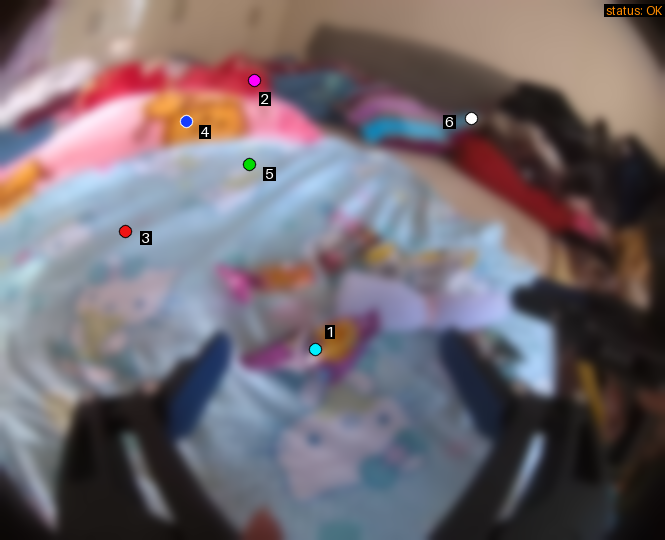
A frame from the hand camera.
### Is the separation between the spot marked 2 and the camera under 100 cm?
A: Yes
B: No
A: Yes

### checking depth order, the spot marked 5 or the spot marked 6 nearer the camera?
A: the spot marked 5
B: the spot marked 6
A: the spot marked 5

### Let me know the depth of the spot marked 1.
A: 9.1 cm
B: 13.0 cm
B: 13.0 cm

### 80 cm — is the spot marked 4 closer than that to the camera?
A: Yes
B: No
A: Yes

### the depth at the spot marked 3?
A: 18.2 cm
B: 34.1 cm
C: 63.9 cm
A: 18.2 cm

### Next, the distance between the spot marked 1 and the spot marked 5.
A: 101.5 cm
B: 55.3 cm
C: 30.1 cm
C: 30.1 cm

